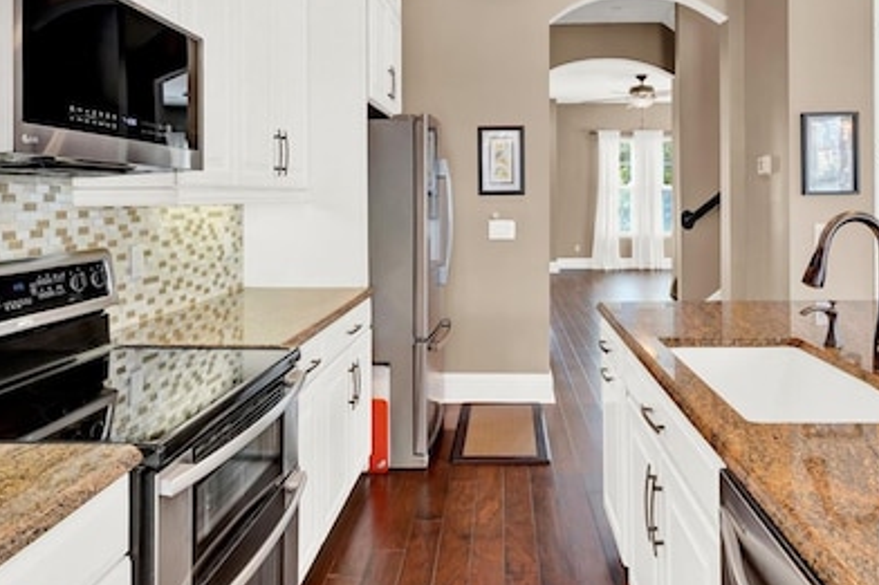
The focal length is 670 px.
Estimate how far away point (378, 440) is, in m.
3.137
